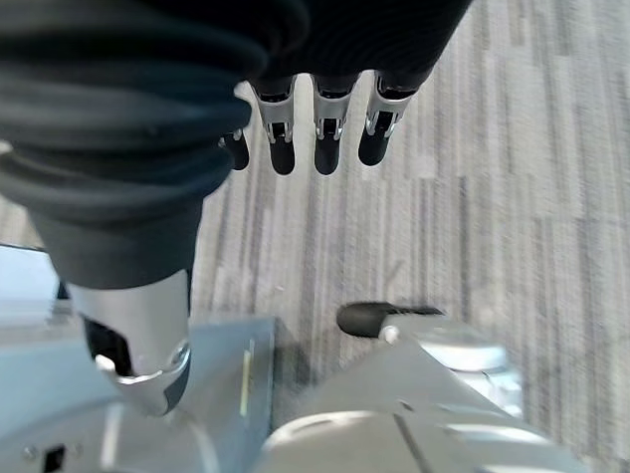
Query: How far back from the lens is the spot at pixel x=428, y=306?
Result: 59.5 centimeters
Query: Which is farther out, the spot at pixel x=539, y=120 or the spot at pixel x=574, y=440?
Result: the spot at pixel x=539, y=120
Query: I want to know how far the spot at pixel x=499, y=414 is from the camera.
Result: 13.4 centimeters
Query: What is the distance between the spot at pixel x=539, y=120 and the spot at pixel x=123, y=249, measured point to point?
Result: 78.7 centimeters
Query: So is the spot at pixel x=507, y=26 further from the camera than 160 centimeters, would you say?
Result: no
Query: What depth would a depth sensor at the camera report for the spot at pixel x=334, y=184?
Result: 67.6 centimeters
